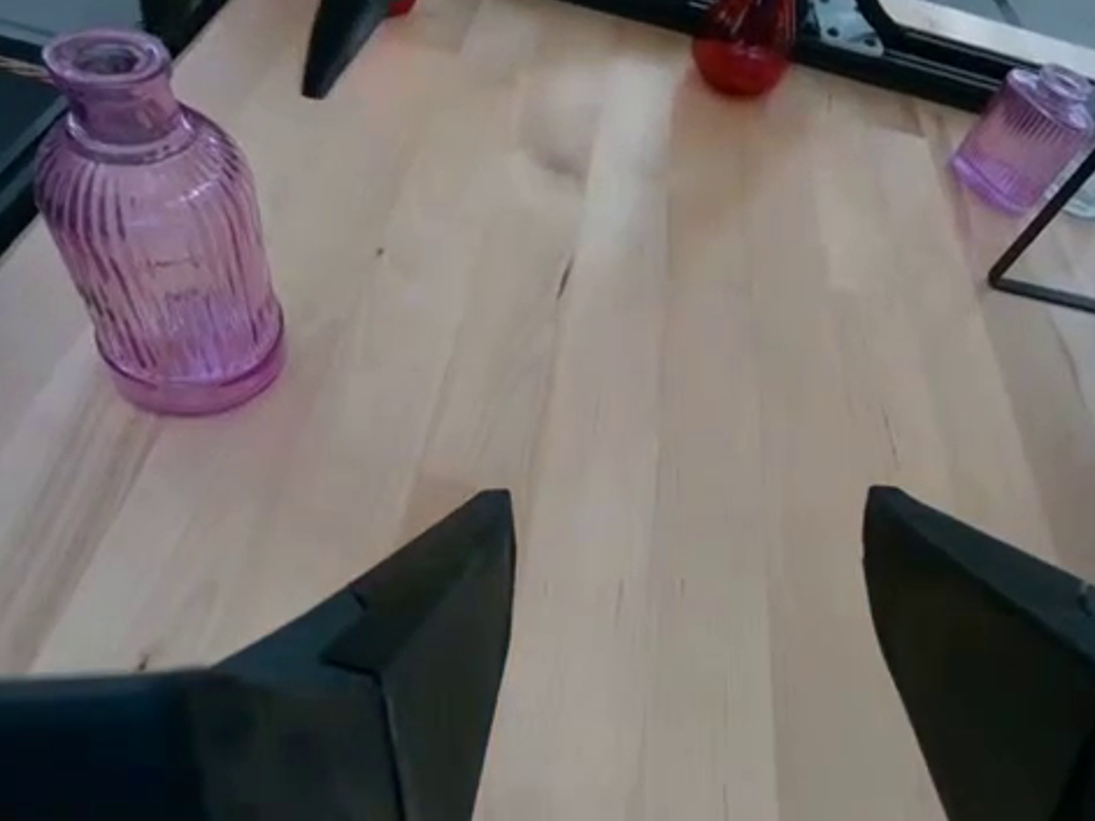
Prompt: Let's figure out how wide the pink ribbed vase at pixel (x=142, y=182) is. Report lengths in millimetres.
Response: 59 millimetres

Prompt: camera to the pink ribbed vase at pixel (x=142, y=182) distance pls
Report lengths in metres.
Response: 0.22 metres

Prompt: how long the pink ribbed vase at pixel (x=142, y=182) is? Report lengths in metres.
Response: 0.13 metres

